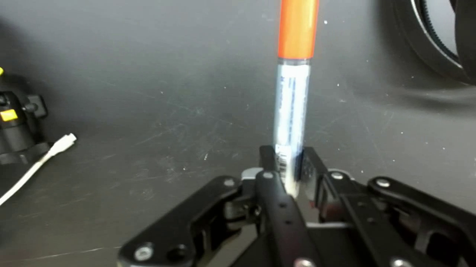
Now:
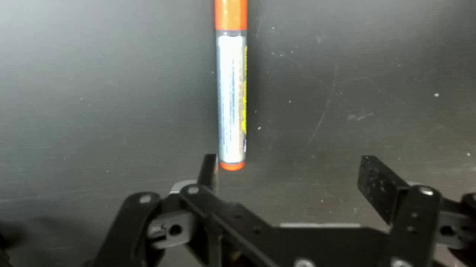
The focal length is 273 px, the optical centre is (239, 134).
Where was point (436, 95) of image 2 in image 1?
[325, 23]
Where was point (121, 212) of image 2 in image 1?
on the gripper
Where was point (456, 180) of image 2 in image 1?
[326, 106]
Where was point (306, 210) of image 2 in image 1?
[210, 92]
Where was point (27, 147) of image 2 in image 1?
out of view
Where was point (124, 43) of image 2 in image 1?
out of view
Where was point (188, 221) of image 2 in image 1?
on the gripper
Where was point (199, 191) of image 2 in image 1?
on the gripper
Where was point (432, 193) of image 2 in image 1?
on the gripper
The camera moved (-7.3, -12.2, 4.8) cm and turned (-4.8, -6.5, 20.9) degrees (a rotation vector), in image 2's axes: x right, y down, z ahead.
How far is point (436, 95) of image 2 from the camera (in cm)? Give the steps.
Match in image 1: (325, 23)
Lens distortion: small
Without the rotation = (325, 23) rotated by (4.8, 6.5, -20.9) degrees = (310, -40)
Parallax in y = -40 - 95 = -135 px
Pixels from centre = -40 - 134 = -174 px
Depth = (focal length * move down - pixels from centre * move ahead) / parallax = (273 * (-12.2) - (-174) * 4.8) / (-135) = (-3330.6 - (-835.2)) / (-135) = -2495.4 / (-135) = 18.5 cm
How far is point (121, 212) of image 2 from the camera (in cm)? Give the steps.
Match in image 1: it moves with the camera, so can't triangulate
Depth by eye ≈ 10.1 cm
